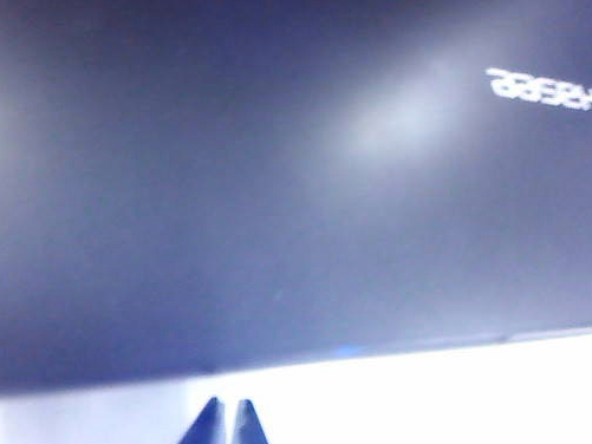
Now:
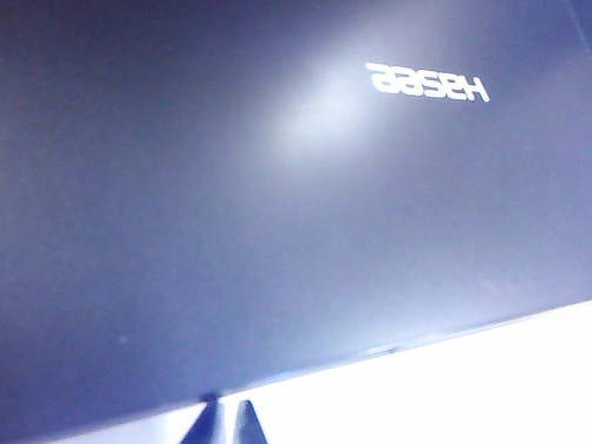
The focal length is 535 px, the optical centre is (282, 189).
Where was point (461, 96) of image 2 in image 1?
[576, 105]
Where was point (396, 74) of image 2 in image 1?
[515, 80]
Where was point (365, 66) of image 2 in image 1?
[486, 71]
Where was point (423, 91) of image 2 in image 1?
[540, 98]
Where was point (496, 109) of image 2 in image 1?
out of view
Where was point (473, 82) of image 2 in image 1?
[588, 92]
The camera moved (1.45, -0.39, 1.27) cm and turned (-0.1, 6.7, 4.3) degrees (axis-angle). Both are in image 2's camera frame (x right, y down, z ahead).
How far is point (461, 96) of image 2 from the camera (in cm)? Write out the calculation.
Same point in image 1: (576, 105)
Lens distortion: small
Corrected for the turn = (576, 105) rotated by (0.1, -6.7, -4.3) degrees = (493, 90)
Shift in x = 493 − 461 = 32 px
Pixels from centre = 493 − 282 = 211 px
Depth = (focal length × move right − pixels from centre × move ahead) / shift = (535 × 1.45 − 211 × 1.27) / 32 = (775.75 − 267.97) / 32 = 507.78 / 32 = 15.9 cm
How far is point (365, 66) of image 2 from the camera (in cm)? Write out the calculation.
Same point in image 1: (486, 71)
Lens distortion: small
Corrected for the turn = (486, 71) rotated by (0.1, -6.7, -4.3) degrees = (408, 62)
Shift in x = 408 − 365 = 43 px
Pixels from centre = 408 − 282 = 126 px
Depth = (focal length × move right − pixels from centre × move ahead) / shift = (535 × 1.45 − 126 × 1.27) / 43 = (775.75 − 160.02) / 43 = 615.73 / 43 = 14.3 cm
